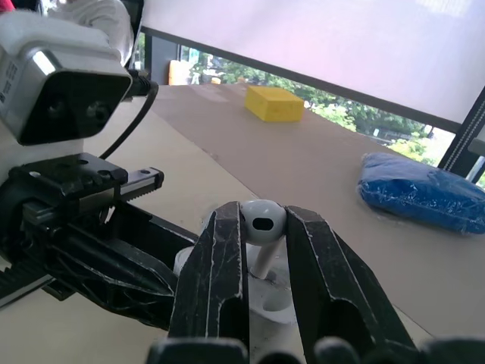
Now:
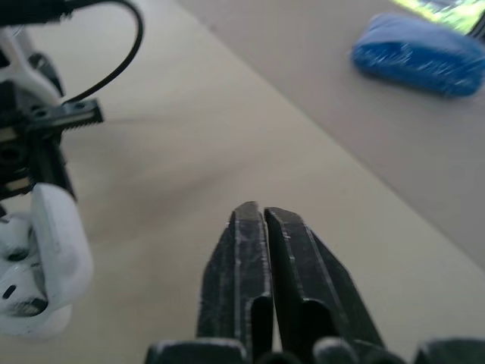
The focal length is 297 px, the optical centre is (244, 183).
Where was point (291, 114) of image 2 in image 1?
hidden
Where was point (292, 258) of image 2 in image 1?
on the gripper
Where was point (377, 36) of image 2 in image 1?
[382, 174]
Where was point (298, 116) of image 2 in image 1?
hidden
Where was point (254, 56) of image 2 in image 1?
[259, 188]
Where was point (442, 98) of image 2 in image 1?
[452, 234]
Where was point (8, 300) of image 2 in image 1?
out of view
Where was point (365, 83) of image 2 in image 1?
[375, 218]
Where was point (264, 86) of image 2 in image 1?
hidden
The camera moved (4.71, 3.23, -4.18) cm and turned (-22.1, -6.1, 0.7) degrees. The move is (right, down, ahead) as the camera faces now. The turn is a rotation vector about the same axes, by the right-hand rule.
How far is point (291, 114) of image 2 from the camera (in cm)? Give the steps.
Match in image 1: hidden, so can't triangulate
Estimated depth ≈ 34.7 cm
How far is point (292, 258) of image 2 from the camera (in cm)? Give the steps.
Match in image 1: it moves with the camera, so can't triangulate
Estimated depth ≈ 6.7 cm
